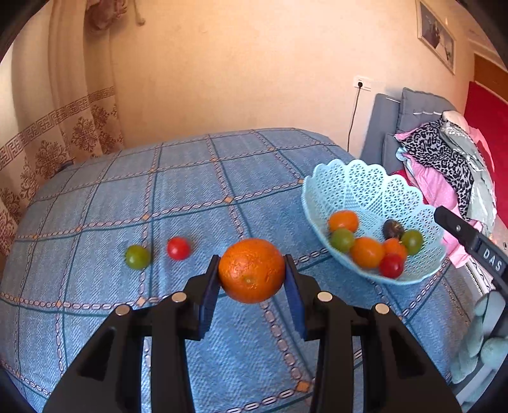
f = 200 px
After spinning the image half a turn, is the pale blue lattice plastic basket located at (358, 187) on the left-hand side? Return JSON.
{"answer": "yes"}
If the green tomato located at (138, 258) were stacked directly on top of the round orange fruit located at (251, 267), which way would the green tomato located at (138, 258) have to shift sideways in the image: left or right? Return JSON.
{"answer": "right"}
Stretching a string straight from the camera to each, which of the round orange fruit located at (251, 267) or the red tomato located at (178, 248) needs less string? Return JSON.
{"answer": "the round orange fruit"}
